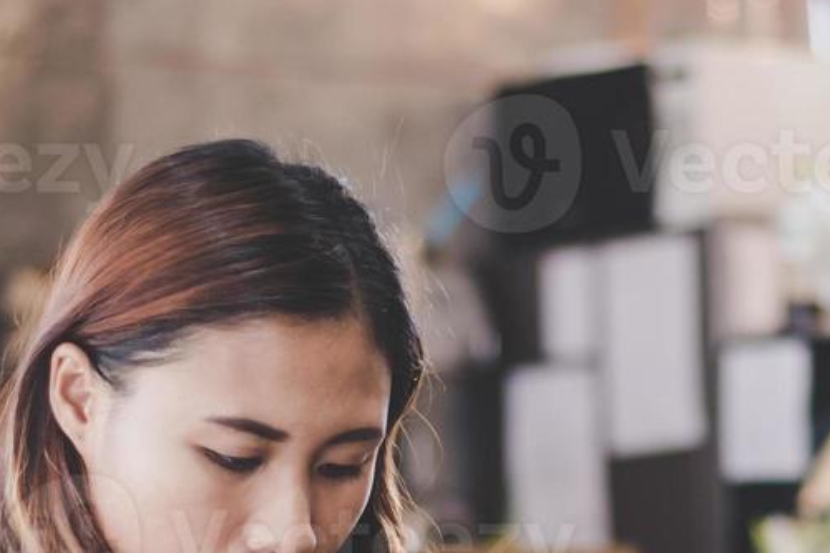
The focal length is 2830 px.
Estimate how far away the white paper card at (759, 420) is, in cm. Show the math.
Endpoints: (765, 338), (764, 483)
Actual span ≈ 28.2 cm
Span in the image = sqrt((765 - 764)^2 + (483 - 338)^2) = 145 px
Depth = focal length * actual span / span in the image = 2830 * 28.2 / 145 = 550.4 cm
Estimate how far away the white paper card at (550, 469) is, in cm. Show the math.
Endpoints: (549, 364), (561, 552)
Actual span ≈ 39.3 cm
Span in the image = sqrt((561 - 549)^2 + (552 - 364)^2) = 188 px
Depth = focal length * actual span / span in the image = 2830 * 39.3 / 188 = 591.6 cm
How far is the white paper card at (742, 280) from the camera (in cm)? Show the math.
Endpoints: (742, 220), (751, 338)
Actual span ≈ 23.1 cm
Span in the image = sqrt((751 - 742)^2 + (338 - 220)^2) = 118 px
Depth = focal length * actual span / span in the image = 2830 * 23.1 / 118 = 554.0 cm
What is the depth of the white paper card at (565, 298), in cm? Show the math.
Endpoints: (569, 247), (572, 363)
Actual span ≈ 24.2 cm
Span in the image = sqrt((572 - 569)^2 + (363 - 247)^2) = 116 px
Depth = focal length * actual span / span in the image = 2830 * 24.2 / 116 = 590.4 cm
